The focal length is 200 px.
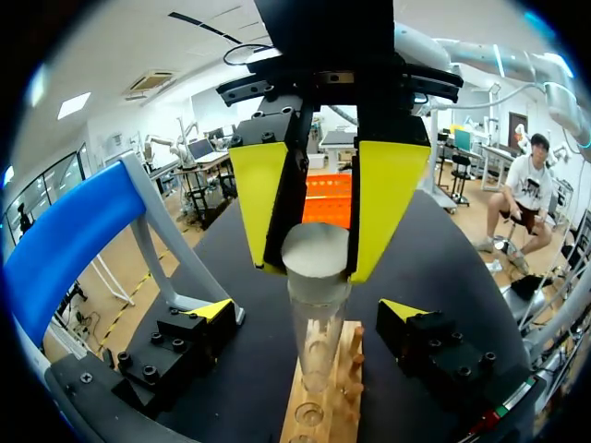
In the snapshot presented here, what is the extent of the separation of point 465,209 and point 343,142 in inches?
71.96

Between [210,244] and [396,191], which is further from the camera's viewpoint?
[210,244]

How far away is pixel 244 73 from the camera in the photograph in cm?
363.2

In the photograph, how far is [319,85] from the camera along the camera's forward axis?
0.282ft

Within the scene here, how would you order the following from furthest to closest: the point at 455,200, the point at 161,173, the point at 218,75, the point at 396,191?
the point at 218,75
the point at 161,173
the point at 455,200
the point at 396,191

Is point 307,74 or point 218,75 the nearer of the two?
point 307,74

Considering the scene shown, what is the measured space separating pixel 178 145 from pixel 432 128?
10.427ft

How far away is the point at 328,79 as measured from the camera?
8.1 cm

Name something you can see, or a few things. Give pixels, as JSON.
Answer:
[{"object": "clear test tube", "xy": [314, 318]}]

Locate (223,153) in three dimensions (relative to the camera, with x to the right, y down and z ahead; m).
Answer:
(-0.927, -0.878, 1.965)

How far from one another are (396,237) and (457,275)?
164mm

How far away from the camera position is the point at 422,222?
1.441 ft

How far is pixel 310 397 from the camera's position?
0.156 metres

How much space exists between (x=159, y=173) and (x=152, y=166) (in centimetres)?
232.6

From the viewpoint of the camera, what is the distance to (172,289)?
283 mm

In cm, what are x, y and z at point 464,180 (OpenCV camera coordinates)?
(200.6, -63.9, 180.8)

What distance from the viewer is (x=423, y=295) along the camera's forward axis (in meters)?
0.267

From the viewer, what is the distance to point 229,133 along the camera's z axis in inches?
192.50
